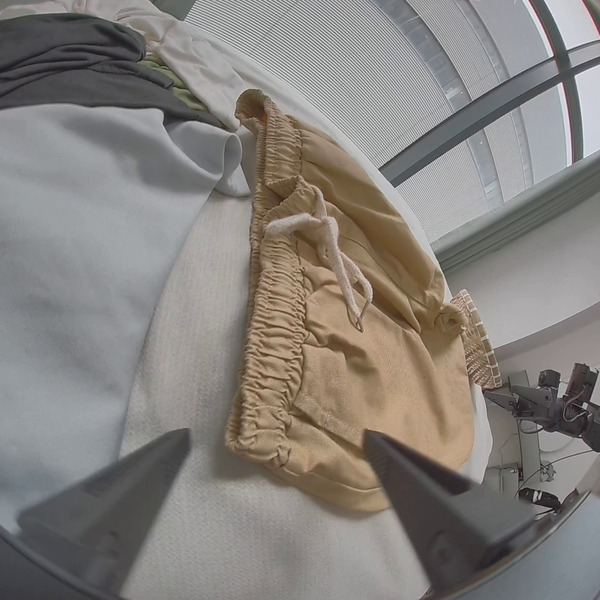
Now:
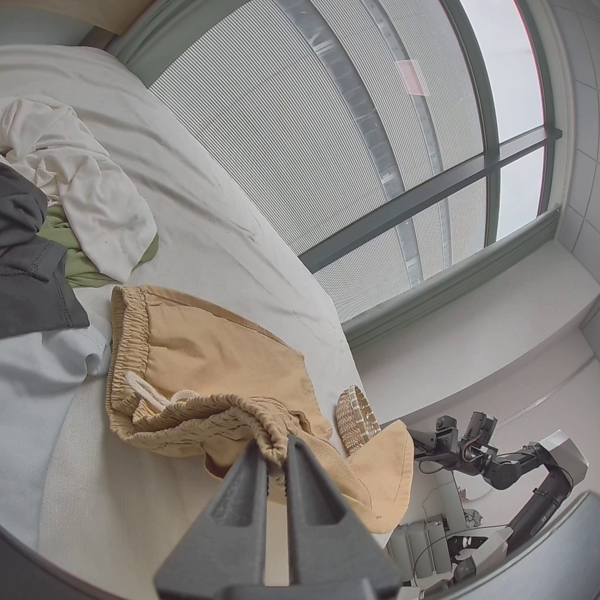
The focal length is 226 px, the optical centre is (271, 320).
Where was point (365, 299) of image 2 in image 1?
[444, 222]
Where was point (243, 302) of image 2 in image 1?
hidden
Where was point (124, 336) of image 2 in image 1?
[263, 148]
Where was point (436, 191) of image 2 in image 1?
[506, 99]
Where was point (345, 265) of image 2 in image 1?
[421, 184]
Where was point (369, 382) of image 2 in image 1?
hidden
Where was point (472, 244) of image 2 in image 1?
[556, 162]
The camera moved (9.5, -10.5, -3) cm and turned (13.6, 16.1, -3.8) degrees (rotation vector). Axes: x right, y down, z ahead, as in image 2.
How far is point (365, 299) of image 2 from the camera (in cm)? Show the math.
Same point in image 1: (444, 222)
Lens distortion: too large to triangulate
Depth ≈ 186.8 cm
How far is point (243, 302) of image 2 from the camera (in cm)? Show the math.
Same point in image 1: hidden, so can't triangulate
Depth ≈ 47.1 cm
